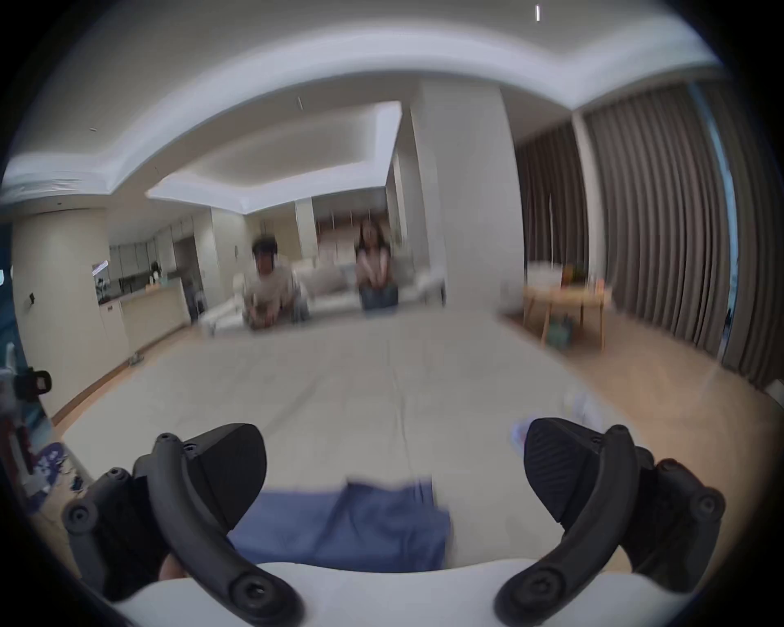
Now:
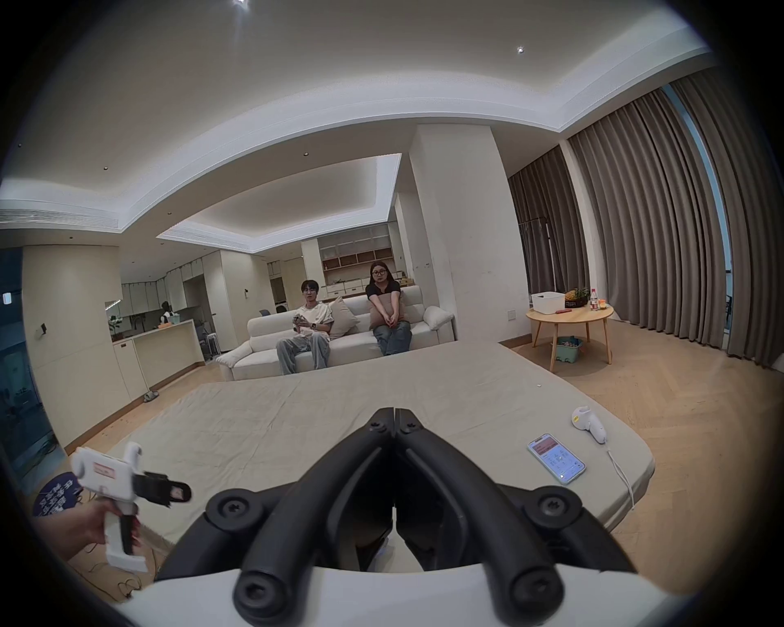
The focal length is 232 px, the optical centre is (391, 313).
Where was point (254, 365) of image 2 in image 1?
[235, 325]
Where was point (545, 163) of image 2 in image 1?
[555, 137]
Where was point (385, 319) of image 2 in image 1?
[371, 277]
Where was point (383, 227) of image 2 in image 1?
[381, 191]
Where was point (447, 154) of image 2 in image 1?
[450, 114]
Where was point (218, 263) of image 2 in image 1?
[209, 223]
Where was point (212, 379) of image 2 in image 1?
[193, 339]
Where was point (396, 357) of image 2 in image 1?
[378, 318]
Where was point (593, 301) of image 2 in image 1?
[590, 284]
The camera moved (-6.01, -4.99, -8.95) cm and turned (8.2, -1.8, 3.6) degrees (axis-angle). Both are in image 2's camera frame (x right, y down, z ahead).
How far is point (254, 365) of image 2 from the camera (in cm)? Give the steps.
In image 1: (235, 325)
Lens distortion: too large to triangulate
Estimated depth ≈ 218.1 cm
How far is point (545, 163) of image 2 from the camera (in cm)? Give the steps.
In image 1: (555, 137)
Lens distortion: too large to triangulate
Estimated depth ≈ 245.0 cm
